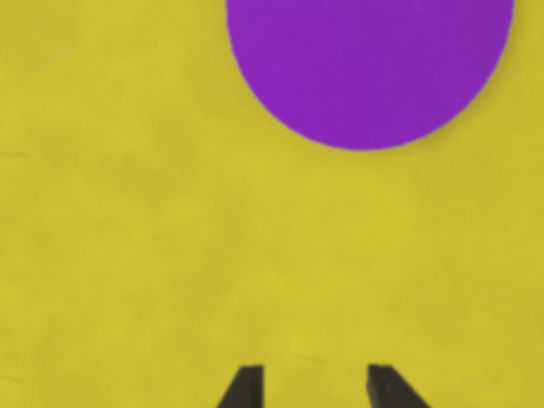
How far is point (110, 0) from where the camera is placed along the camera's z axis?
22.3cm

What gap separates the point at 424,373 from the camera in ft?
0.856

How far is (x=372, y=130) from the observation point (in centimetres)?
23.0

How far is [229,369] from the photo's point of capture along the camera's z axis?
262 millimetres

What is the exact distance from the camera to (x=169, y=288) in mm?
252

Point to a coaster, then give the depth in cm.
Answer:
(370, 8), 21.9 cm

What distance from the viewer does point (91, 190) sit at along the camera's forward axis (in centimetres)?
24.2

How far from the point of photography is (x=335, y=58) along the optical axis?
0.733ft

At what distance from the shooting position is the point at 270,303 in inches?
9.97
